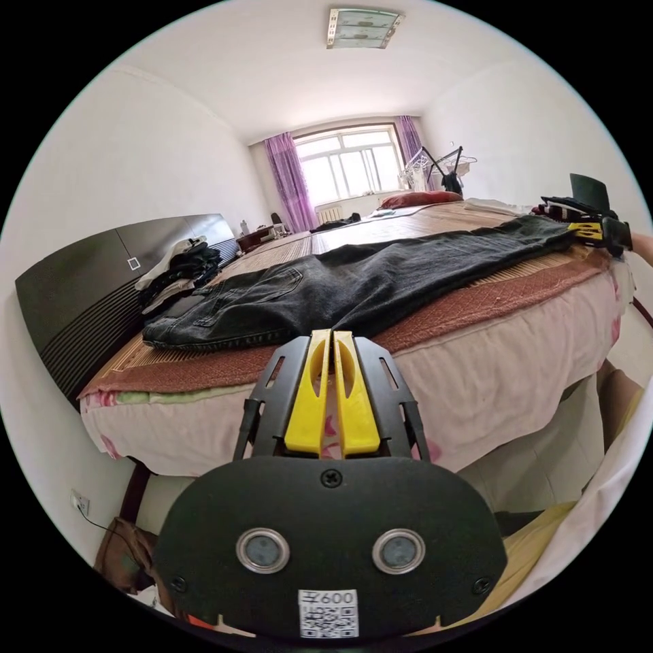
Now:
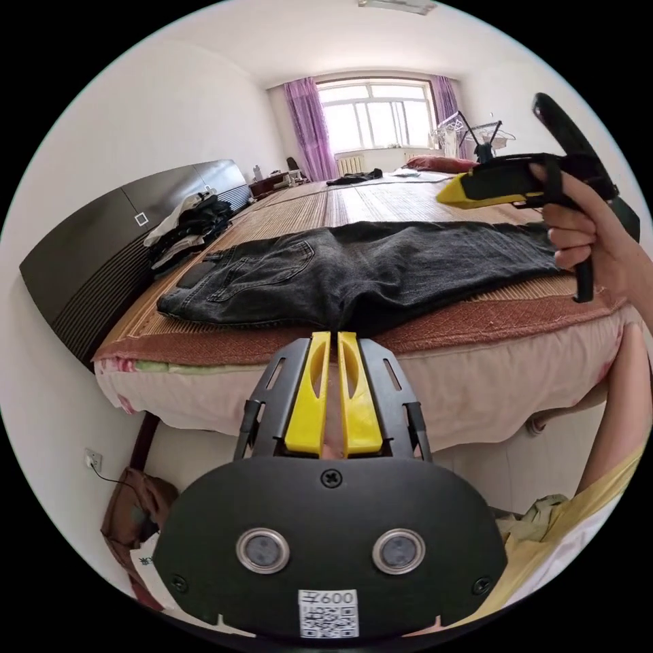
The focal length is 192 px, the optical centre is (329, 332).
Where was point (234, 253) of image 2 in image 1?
[223, 286]
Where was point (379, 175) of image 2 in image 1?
[358, 219]
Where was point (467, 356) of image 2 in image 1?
[484, 334]
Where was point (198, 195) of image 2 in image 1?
[188, 241]
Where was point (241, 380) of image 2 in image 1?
[230, 404]
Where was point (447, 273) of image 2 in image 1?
[438, 269]
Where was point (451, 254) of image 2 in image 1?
[437, 257]
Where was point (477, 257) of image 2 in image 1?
[463, 255]
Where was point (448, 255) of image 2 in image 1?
[435, 258]
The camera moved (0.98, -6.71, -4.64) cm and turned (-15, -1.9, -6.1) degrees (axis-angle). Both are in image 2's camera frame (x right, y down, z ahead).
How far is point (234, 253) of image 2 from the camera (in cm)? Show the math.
In image 1: (223, 286)
Lens distortion: too large to triangulate
Estimated depth ≈ 55.6 cm
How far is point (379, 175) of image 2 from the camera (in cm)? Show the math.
In image 1: (358, 219)
Lens distortion: too large to triangulate
Estimated depth ≈ 169.4 cm
